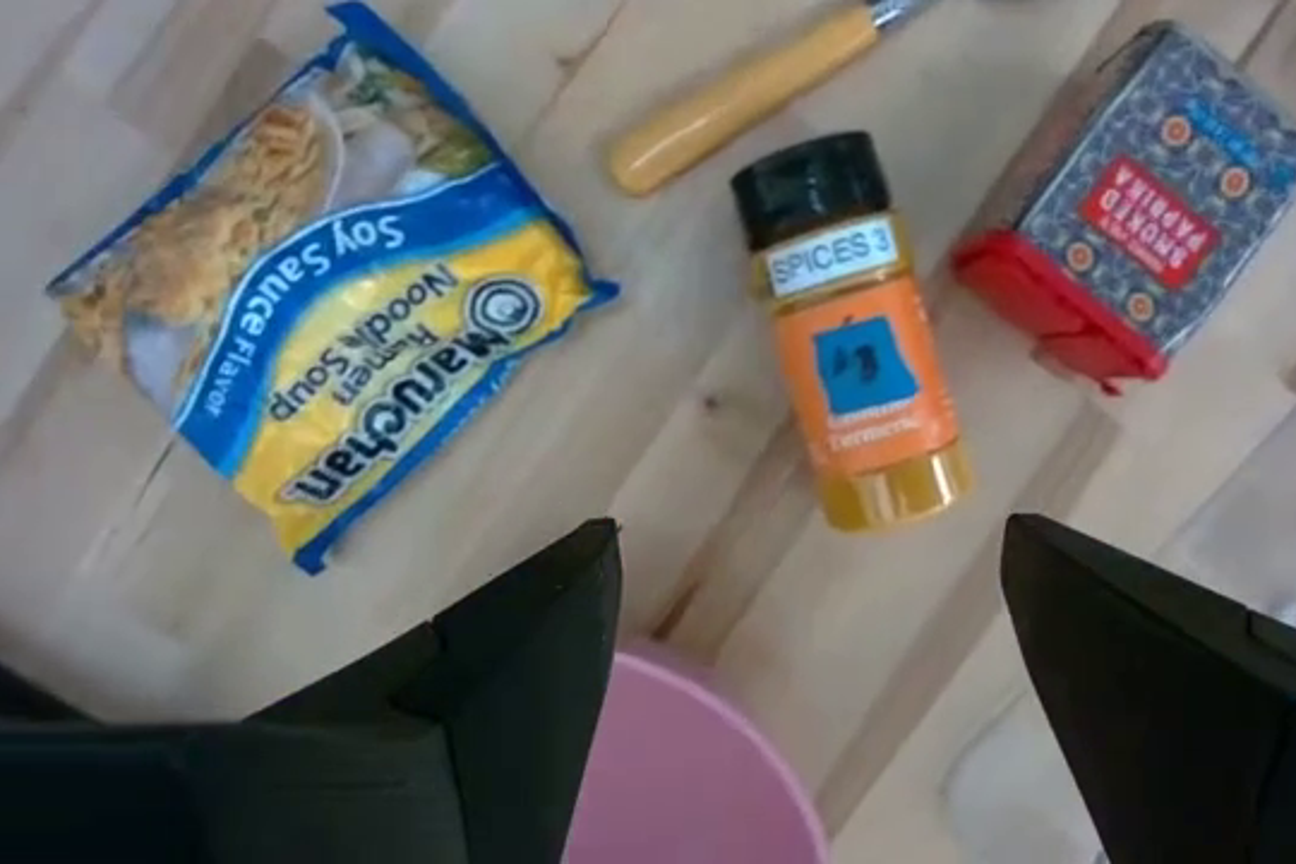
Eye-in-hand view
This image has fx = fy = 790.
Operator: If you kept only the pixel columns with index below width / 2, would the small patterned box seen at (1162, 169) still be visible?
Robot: No
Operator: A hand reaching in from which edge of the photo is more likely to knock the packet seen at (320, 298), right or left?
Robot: Left
